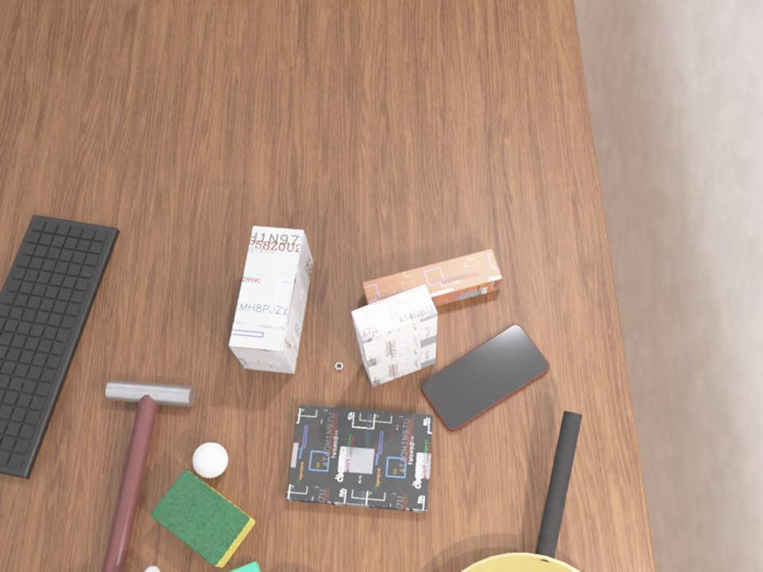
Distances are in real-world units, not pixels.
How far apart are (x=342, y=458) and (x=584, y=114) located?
2.037 ft

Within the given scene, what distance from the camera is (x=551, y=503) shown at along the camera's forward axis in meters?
0.904

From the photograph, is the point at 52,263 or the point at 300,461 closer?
the point at 300,461

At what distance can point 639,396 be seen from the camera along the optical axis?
1608mm

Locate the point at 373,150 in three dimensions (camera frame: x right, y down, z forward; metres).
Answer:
(-0.011, -0.201, 1.167)

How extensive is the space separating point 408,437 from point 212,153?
52.2 centimetres

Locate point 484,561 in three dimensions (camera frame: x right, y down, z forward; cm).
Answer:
(11.7, 31.3, 89.2)

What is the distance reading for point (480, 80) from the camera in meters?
1.207

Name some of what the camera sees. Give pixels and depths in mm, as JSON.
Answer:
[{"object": "sponge", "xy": [203, 519], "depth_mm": 931}, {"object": "keyboard", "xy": [44, 327], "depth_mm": 1065}]

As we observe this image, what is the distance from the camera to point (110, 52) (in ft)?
4.147

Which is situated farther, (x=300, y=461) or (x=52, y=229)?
(x=52, y=229)

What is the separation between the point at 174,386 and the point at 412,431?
31.3 centimetres

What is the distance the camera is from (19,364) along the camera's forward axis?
3.423ft

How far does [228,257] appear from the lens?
110.9cm

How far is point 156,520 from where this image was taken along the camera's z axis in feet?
3.063

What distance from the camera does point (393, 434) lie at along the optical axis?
0.981 metres

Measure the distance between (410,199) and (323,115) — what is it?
7.76 inches
